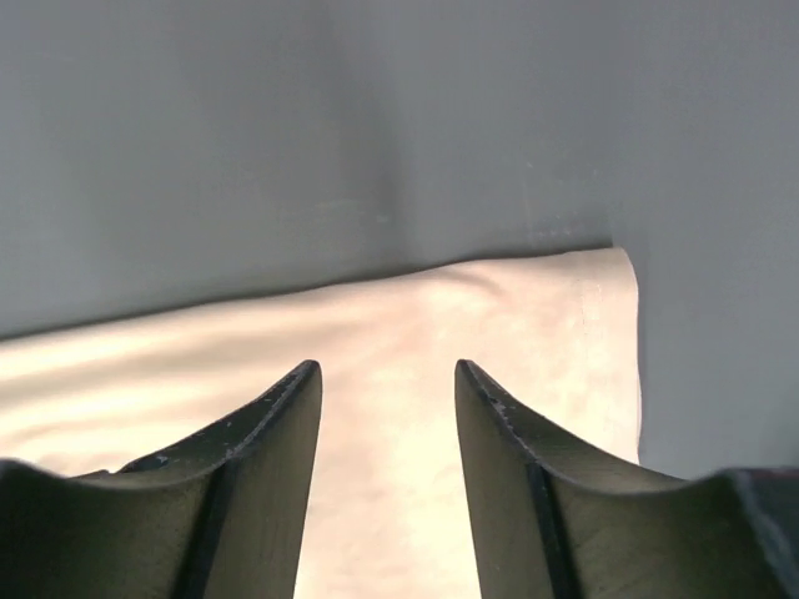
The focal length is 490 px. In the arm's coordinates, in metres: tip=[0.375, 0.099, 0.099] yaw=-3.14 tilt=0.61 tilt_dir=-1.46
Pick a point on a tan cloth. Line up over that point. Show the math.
Tan cloth: at (98, 396)
Going straight down, the gripper lands at: (403, 300)
Gap right in the image ≈ -0.161 m
Gap up in the image ≈ -0.058 m
Image right, in the arm's axes = (cos(yaw), sin(yaw)) = (cos(-3.14), sin(-3.14)) = (-1.000, -0.002)
Image up, in the arm's axes = (-sin(yaw), cos(yaw)) = (0.002, -1.000)
Move = gap right × image right + gap up × image up = -0.161 × (-1.000, -0.002) + (-0.058) × (0.002, -1.000) = (0.161, 0.058) m
Target = tip + move = (0.375, 0.099) + (0.161, 0.058) = (0.536, 0.157) m
Length of the move = √(0.161² + 0.058²) = 0.171 m
Lined up to begin with (within 0.02 m)? 0.171 ≥ 0.02, so no
